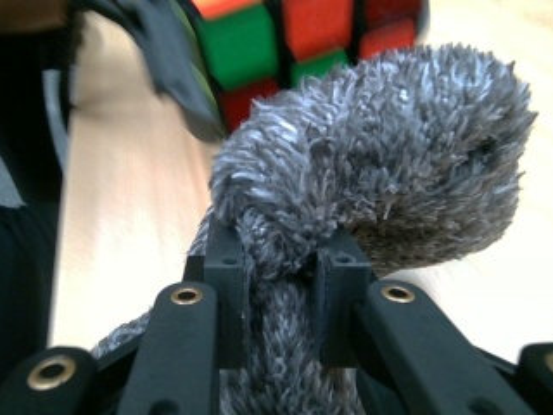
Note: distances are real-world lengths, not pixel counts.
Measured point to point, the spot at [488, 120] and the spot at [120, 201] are 0.20 metres apart.
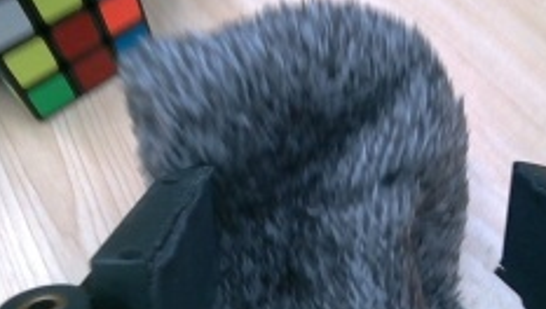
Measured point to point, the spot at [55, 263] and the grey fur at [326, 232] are 0.11 metres apart.
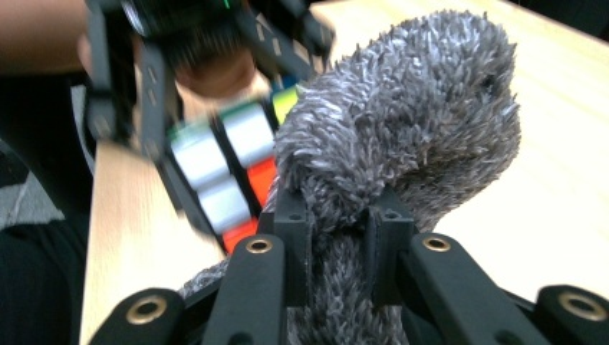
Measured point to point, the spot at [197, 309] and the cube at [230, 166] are 0.06 metres apart.
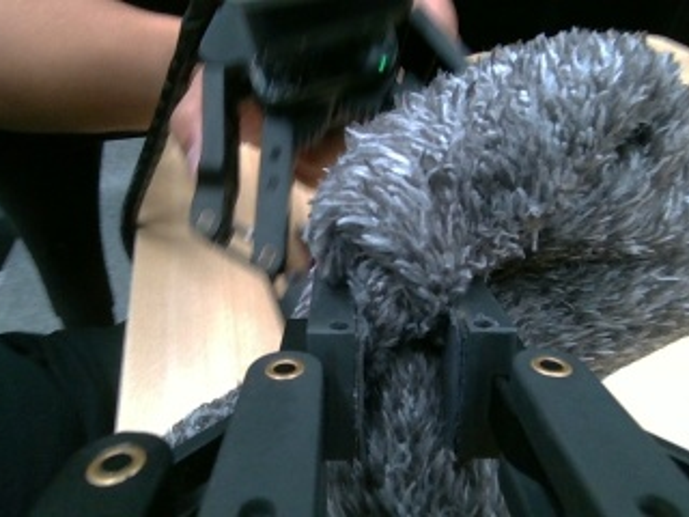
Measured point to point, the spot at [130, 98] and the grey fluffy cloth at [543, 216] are 0.27 metres apart.
